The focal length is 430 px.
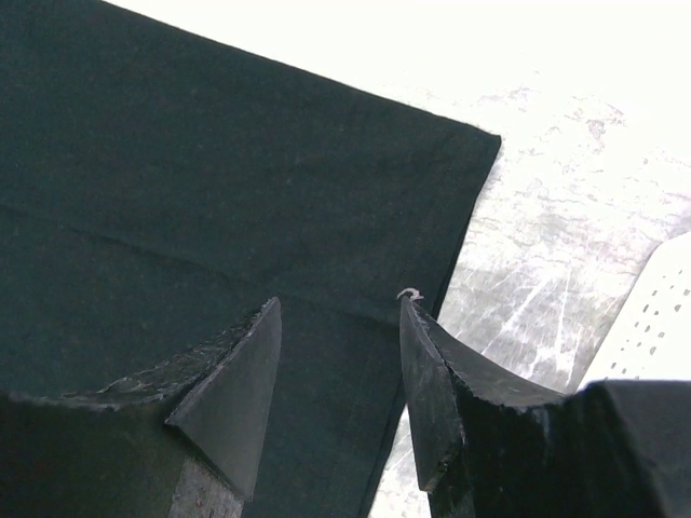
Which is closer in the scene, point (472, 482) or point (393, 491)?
point (472, 482)

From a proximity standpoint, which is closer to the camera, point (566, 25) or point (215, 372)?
point (215, 372)

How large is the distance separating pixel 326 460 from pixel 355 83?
214 millimetres

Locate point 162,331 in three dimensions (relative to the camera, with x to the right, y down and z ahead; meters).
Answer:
(-0.107, 0.042, 0.236)

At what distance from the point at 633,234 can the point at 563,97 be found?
89 mm

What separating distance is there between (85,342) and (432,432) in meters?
0.223

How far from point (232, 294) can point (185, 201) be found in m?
0.057

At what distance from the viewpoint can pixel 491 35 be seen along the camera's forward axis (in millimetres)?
237

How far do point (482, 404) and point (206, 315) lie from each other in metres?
0.204

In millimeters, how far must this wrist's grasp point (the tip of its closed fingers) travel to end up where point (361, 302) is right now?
92

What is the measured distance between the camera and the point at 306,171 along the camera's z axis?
235 millimetres

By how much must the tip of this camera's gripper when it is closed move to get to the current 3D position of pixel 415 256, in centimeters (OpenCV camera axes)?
(4.0, -1.9, 9.1)

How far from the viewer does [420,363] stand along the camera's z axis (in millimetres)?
101

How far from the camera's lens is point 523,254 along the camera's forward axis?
24.3 centimetres

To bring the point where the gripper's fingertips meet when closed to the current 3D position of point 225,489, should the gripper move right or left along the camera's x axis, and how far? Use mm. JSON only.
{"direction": "left", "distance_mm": 22}

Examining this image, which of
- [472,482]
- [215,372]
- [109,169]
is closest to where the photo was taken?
[472,482]

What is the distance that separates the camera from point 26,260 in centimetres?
23.2

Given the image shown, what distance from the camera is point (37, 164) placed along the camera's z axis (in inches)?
8.95

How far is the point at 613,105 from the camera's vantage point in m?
0.242

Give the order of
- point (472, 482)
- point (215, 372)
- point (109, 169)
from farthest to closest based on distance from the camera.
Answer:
point (109, 169) > point (215, 372) > point (472, 482)

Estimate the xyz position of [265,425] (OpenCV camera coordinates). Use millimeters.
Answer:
(-26, 50, 124)

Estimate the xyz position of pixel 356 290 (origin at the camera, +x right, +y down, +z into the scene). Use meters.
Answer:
(0.001, 0.019, 0.240)

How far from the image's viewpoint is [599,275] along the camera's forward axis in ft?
0.806

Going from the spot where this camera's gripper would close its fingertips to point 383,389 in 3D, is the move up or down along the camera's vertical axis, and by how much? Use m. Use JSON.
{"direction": "down", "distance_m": 0.057}

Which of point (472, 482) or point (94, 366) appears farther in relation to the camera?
point (94, 366)

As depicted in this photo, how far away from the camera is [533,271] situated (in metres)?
0.244

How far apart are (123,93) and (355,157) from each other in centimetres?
13.1
